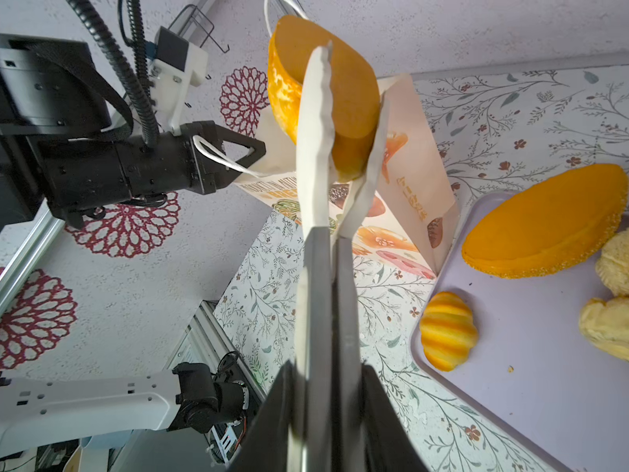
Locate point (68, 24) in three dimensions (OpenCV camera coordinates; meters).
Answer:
(-0.416, -0.336, 0.464)

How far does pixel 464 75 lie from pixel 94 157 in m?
0.616

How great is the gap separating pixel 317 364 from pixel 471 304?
358 millimetres

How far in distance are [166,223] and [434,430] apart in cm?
65.5

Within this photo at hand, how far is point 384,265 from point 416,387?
0.179 meters

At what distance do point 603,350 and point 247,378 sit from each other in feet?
1.781

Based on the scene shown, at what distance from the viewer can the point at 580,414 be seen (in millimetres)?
257

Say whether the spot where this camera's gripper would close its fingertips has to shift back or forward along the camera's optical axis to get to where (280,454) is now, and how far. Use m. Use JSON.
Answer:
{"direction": "back", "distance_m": 0.039}

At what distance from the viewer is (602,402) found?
25.1 cm

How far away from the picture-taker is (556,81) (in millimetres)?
398

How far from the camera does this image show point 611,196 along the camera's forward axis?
254mm

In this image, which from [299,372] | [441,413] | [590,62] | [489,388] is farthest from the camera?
[590,62]

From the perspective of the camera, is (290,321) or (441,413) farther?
(290,321)

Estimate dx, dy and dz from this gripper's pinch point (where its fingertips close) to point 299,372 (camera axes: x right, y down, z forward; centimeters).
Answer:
(-0.8, -1.3, -2.1)

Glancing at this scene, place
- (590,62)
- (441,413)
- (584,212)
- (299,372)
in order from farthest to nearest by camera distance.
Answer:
(590,62) > (441,413) > (584,212) > (299,372)

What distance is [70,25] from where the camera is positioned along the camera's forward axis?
46.5cm

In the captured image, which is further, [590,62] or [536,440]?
[590,62]

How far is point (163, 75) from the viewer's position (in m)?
0.266

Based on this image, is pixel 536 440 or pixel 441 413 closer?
pixel 536 440

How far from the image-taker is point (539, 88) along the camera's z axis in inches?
16.14

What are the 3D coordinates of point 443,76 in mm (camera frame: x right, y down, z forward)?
(278, -321, 546)

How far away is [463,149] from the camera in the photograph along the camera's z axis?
1.483 feet

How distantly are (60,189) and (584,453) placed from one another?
1.712 feet

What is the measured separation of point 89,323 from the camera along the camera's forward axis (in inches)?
24.41

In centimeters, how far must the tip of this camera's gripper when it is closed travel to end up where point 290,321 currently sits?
46.7

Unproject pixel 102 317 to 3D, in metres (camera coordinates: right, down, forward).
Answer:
(-0.481, 0.173, 0.631)

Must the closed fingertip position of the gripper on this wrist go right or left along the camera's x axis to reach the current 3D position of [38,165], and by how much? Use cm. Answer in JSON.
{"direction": "left", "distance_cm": 22.2}
